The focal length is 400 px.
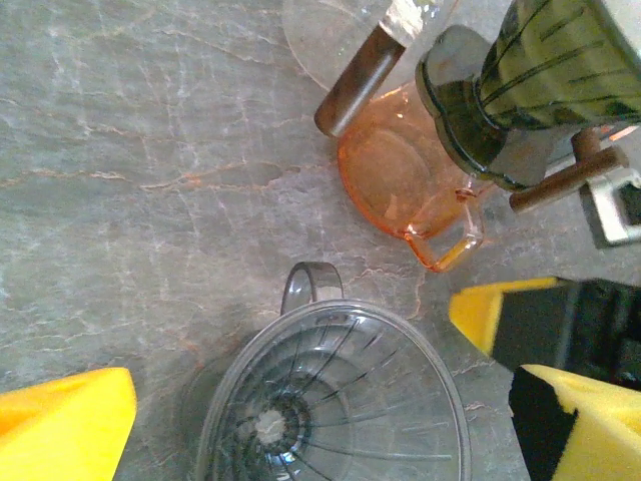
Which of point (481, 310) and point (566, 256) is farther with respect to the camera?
point (566, 256)

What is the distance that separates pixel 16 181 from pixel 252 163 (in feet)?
0.392

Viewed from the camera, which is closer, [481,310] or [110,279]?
[110,279]

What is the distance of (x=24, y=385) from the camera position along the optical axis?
0.163 m

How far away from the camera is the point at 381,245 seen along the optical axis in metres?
0.268

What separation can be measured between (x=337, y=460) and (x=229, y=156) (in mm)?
175

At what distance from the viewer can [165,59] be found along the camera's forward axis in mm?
237

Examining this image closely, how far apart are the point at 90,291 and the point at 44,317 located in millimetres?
21

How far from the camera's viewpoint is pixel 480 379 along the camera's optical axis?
273 mm

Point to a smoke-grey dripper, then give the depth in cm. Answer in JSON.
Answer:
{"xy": [341, 381], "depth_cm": 18.6}

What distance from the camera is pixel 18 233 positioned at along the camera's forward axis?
0.178 meters

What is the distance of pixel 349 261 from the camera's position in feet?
0.831

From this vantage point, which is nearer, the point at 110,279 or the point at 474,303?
the point at 110,279

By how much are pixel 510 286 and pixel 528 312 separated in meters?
0.071

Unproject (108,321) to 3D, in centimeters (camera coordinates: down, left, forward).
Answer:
(3.7, 9.7, 18.3)

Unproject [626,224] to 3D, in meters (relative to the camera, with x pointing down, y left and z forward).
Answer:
(-0.009, -0.166, 0.208)

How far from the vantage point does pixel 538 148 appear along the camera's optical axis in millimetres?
220

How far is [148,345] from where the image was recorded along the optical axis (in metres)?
0.188
